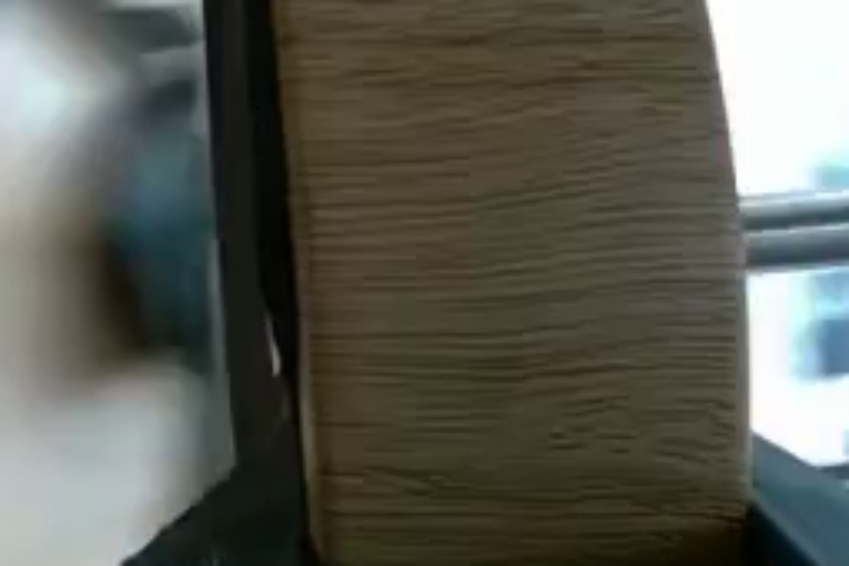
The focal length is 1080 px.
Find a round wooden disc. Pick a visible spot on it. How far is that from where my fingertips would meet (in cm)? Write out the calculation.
Where the fingertips would meet: pixel (524, 452), depth ≈ 11.0 cm
Round wooden disc: pixel (517, 238), depth ≈ 8.1 cm
Forward = object depth − fingertip depth = 8.1 − 11.0 = -2.9 cm
Right of the fingertips ≈ -0.3 cm
Down from the fingertips ≈ -2.1 cm
Total distance = √(forward² + right² + down²) = √((-2.9)² + (-0.3)² + (-2.1)²) = 3.6 cm
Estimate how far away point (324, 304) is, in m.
0.08
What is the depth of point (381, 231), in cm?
7.9
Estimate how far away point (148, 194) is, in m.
0.56
